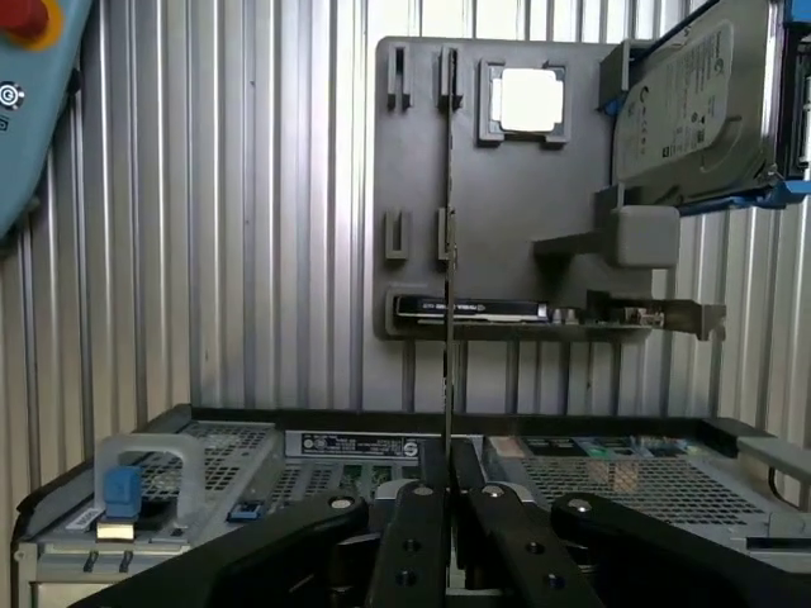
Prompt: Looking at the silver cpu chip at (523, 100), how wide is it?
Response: About 0.05 m across.

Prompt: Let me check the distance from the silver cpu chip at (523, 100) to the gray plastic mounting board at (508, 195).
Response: About 0.06 m, straight-line.

